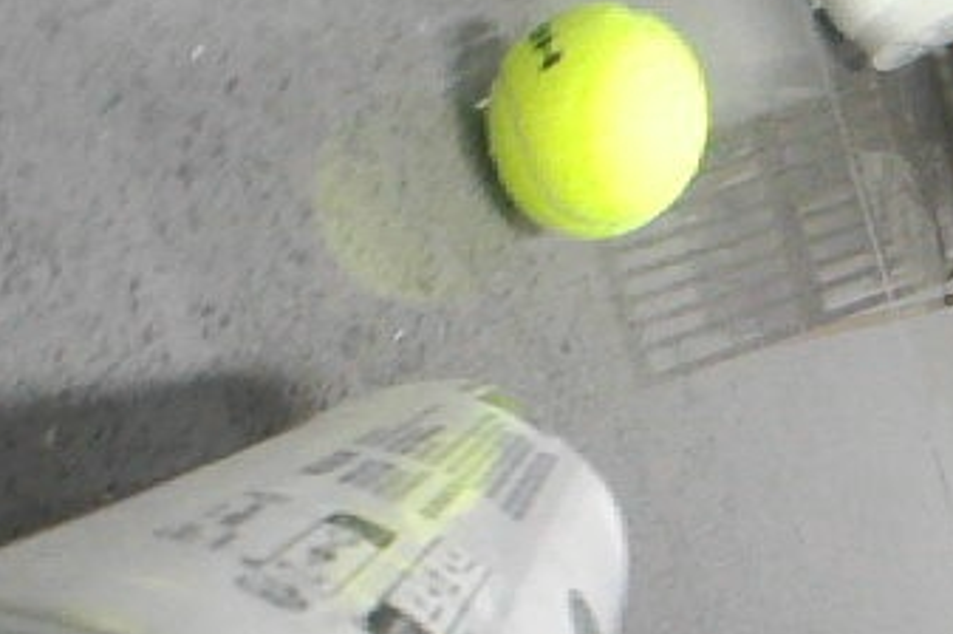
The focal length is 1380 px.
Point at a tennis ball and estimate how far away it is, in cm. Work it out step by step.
Location: (595, 114)
Endpoints: (598, 4), (598, 236)
Span in the image = 236 - 4 = 232 px
Real span: about 6.5 cm
Depth = focal length * real span / span in the image = 1380 * 6.5 / 232 = 38.7 cm
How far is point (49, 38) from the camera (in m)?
0.264
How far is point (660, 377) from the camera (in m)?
0.505
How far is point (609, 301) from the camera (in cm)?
47.7
